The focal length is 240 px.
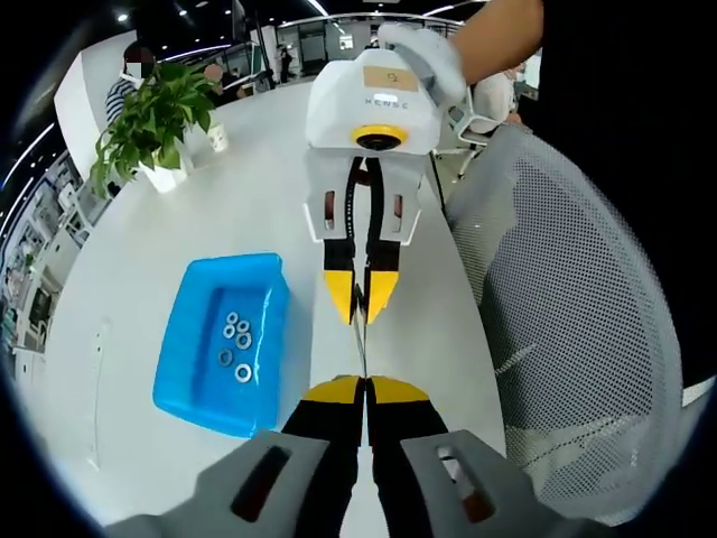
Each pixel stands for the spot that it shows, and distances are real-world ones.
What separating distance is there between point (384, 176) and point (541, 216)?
17.8cm

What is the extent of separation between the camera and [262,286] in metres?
0.247

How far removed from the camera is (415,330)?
0.721 ft

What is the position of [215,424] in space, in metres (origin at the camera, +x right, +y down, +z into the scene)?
(-0.114, 0.120, 0.126)

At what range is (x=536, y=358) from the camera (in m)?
0.173

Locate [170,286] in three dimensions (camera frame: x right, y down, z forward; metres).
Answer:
(-0.284, 0.026, 0.263)

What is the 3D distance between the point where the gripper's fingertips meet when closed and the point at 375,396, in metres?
0.033

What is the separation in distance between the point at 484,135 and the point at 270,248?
69.72 inches

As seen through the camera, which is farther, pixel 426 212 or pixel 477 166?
pixel 426 212

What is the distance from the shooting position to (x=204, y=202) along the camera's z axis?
1.244ft

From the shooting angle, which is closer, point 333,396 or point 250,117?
point 333,396

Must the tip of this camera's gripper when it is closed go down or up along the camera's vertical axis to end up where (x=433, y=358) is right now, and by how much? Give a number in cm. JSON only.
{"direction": "down", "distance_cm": 2.4}

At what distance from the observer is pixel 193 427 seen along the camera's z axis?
0.508 ft

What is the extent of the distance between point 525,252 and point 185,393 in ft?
1.274

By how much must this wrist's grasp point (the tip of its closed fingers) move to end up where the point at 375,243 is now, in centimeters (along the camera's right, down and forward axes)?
(0.6, -7.6, 5.0)

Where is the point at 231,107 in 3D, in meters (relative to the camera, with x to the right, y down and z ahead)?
(-0.802, -0.986, 1.019)

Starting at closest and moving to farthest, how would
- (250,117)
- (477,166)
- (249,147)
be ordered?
(477,166), (249,147), (250,117)

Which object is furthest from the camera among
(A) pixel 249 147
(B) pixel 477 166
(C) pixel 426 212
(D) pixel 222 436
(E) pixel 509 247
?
(A) pixel 249 147

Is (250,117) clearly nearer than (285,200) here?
No

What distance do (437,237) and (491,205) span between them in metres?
0.083

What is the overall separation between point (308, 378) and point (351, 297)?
9.2cm

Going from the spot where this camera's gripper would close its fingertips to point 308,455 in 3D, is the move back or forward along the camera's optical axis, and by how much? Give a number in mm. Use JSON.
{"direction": "back", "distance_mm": 70}

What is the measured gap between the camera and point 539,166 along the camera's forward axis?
7.36 inches

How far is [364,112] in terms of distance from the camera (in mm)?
87

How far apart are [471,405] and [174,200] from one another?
2.149ft

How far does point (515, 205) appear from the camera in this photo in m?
0.223

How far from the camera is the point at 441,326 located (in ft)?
0.723
